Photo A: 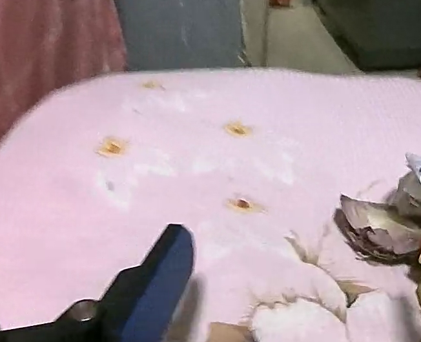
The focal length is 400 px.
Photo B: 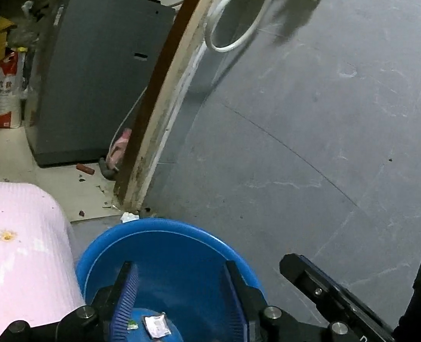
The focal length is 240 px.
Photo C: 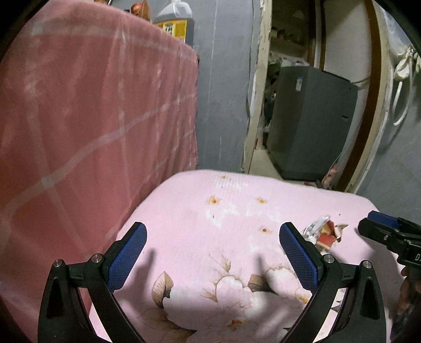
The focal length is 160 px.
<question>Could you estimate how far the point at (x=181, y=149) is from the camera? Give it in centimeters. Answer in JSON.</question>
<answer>{"result_cm": 41.4}</answer>
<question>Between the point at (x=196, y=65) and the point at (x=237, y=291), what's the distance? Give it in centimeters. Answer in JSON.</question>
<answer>{"result_cm": 52.2}</answer>
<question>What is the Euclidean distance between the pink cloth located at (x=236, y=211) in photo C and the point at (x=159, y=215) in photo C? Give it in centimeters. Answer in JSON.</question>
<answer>{"result_cm": 9.5}</answer>
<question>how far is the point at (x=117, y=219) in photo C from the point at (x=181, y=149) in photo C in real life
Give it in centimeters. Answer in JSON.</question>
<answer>{"result_cm": 27.4}</answer>
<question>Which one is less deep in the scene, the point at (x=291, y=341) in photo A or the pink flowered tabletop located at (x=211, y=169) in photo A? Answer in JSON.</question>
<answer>{"result": "point at (x=291, y=341) in photo A"}</answer>
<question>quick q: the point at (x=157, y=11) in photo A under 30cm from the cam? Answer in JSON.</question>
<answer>{"result": false}</answer>
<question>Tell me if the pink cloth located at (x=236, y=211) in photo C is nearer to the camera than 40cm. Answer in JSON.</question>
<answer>{"result": true}</answer>
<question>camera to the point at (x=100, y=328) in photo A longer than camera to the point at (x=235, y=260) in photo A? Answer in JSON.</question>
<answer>{"result": false}</answer>
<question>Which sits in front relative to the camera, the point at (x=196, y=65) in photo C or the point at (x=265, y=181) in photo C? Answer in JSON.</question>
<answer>{"result": "point at (x=265, y=181) in photo C"}</answer>
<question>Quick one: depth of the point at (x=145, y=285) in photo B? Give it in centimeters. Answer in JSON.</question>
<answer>{"result_cm": 41.3}</answer>
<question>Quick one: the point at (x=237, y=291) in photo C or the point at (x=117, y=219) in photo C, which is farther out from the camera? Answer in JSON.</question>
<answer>{"result": "point at (x=117, y=219) in photo C"}</answer>
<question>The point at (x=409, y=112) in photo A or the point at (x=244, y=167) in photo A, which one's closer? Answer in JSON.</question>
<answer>{"result": "point at (x=244, y=167) in photo A"}</answer>
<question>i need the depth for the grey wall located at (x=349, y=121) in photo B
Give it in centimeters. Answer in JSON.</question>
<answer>{"result_cm": 50.7}</answer>
